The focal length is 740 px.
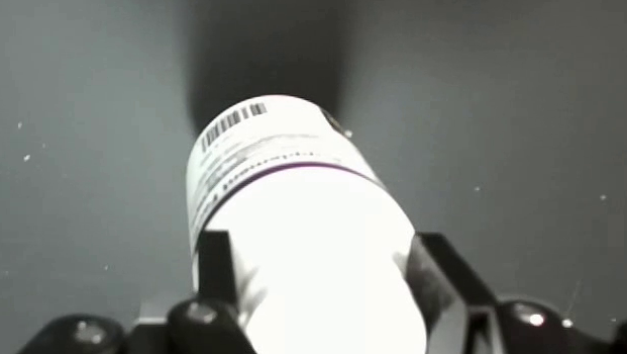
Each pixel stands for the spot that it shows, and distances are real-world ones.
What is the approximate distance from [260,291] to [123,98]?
0.452 feet

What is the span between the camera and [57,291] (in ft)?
0.993

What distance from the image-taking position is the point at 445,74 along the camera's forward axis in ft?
0.937

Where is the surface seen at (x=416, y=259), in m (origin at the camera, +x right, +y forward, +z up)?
(0.022, 0.169, -0.018)

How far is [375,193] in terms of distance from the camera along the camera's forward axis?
189mm

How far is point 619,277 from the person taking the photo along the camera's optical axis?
0.333 metres

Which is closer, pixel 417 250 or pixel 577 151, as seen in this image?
pixel 417 250

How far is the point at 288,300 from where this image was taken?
0.161 metres

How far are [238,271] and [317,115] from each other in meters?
0.086

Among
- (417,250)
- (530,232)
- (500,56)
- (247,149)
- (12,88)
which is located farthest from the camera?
(530,232)

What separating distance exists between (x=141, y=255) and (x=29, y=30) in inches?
3.97

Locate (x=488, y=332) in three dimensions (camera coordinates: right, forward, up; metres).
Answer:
(0.029, 0.134, -0.027)

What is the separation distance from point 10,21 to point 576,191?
22.7 cm

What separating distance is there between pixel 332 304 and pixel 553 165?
0.172 meters

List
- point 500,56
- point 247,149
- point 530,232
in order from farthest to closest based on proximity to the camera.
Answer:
point 530,232 > point 500,56 > point 247,149

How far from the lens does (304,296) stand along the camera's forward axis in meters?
0.161

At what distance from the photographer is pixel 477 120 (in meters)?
0.295

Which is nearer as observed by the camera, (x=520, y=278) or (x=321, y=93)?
(x=321, y=93)

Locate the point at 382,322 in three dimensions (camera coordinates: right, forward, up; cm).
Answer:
(1.4, 16.6, -3.2)

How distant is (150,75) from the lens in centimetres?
27.1

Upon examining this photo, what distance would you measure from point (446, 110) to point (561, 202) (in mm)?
63

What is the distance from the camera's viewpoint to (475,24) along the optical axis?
28.0 centimetres

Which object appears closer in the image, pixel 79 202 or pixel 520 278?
pixel 79 202
